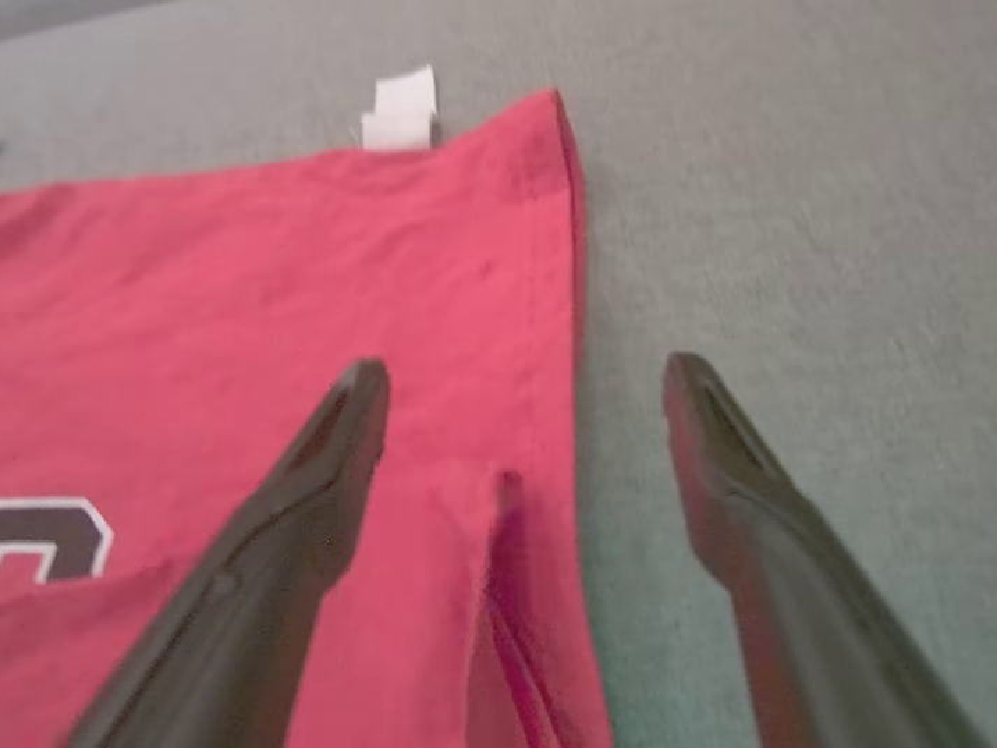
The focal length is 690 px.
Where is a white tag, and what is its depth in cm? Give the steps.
Pixel: (393, 133)
Opposite edges: (362, 131), (432, 131)
Size in the image = 432 - 362 = 70 px
True size: about 2.8 cm
Distance = focal length * true size / size in the image = 690 * 2.8 / 70 = 27.6 cm
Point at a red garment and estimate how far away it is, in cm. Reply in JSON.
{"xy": [28, 387], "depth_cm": 22.3}
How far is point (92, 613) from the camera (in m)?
0.18
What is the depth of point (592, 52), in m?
0.29
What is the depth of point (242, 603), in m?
0.07
